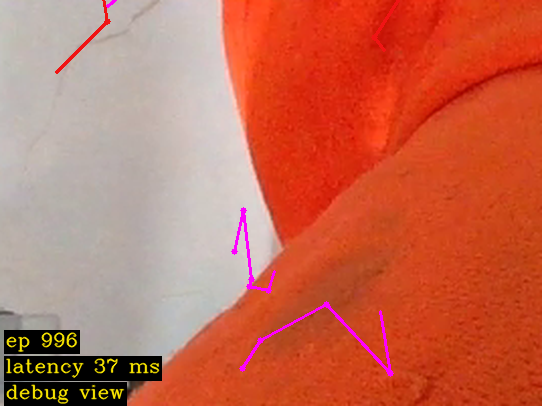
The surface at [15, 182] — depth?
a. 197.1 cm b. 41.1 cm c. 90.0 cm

b

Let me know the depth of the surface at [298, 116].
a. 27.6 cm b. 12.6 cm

a

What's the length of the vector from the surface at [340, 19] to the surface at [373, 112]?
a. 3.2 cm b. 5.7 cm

a

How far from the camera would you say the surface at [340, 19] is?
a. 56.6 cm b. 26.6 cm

b

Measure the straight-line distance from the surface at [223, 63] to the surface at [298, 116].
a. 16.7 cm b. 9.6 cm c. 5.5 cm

c

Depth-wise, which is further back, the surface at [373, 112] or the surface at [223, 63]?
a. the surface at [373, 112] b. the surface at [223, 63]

b

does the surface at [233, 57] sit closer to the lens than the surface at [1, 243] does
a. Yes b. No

a

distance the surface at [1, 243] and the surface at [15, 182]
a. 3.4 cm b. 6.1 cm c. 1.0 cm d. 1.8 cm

a

